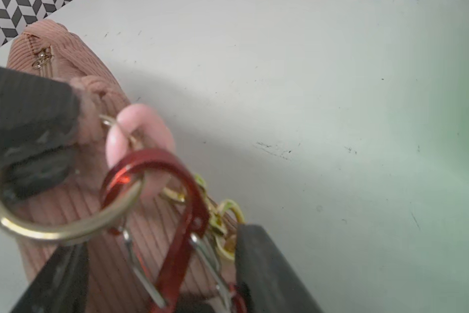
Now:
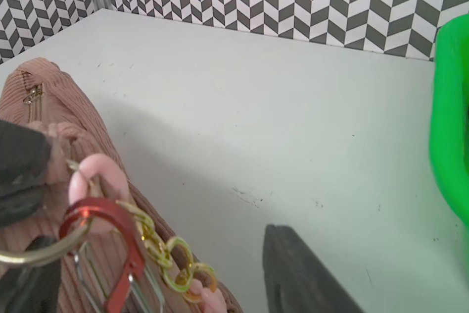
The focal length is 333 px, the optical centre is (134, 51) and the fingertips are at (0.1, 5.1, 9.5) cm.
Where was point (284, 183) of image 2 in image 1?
[312, 133]
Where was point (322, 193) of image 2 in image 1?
[355, 140]
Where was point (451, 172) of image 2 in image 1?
out of view
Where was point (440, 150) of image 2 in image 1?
out of view
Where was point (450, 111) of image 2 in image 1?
out of view
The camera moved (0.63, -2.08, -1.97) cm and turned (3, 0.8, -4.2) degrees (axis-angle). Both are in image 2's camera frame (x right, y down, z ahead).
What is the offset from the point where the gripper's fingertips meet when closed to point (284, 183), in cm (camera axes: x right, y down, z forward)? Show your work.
Match in image 1: (312, 133)
Lens distortion: small, but non-square pixels can throw off triangulation
Depth by eye ≈ 29.4 cm
Right of the camera ≈ 13.1 cm
Down from the camera ≈ 10.9 cm
From the fingertips = (right, down, depth) - fingertips = (13.1, 10.9, 29.4) - (0.1, 5.1, 9.5) = (13.0, 5.8, 19.9) cm
If I closed now, would that point be between the fingertips? no
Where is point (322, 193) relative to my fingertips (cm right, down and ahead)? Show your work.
Match in image 1: (355, 140)
Lens distortion: small
Corrected for the turn = (355, 140) rotated by (-3, -0.8, 4.2) degrees = (344, 174)
Parallax in x = 344 - 322 = 22 px
Pixels from centre = 344 - 134 = 210 px
Depth = (focal length · move right - pixels from centre · move ahead) / parallax = (333 · 0.63 - 210 · (-1.97)) / 22 = (209.79 - (-413.7)) / 22 = 623.49 / 22 = 28.3 cm
Right of the camera ≈ 15.9 cm
Down from the camera ≈ 11.3 cm
From the fingertips = (right, down, depth) - fingertips = (15.9, 11.3, 28.3) - (0.1, 5.1, 9.5) = (15.8, 6.2, 18.8) cm
If I closed now, would that point be between the fingertips? no
